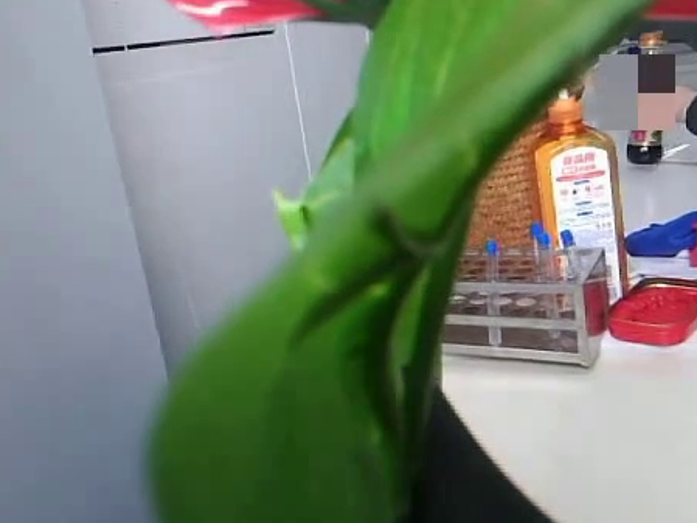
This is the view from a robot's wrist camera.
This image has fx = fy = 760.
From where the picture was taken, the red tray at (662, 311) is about 812 millimeters away.
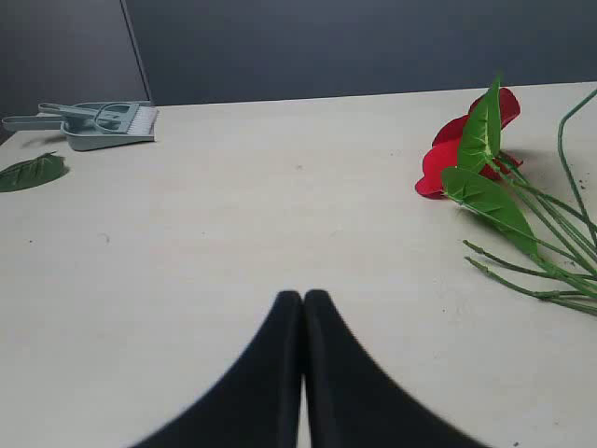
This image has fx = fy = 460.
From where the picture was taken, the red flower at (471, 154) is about 391 millimeters away.
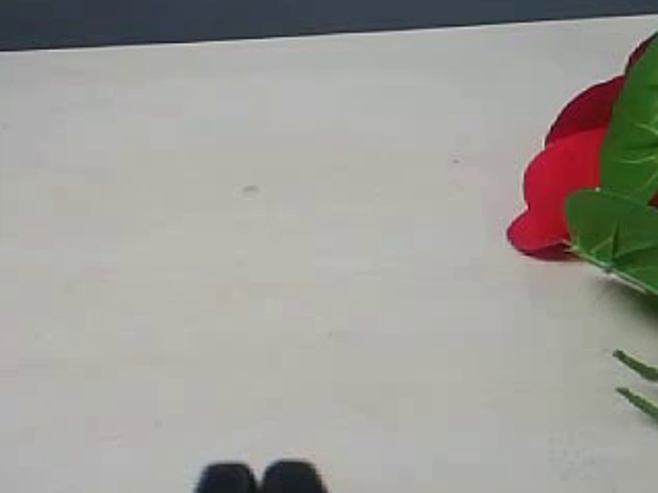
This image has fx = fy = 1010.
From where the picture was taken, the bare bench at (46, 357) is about 393 millimeters away.
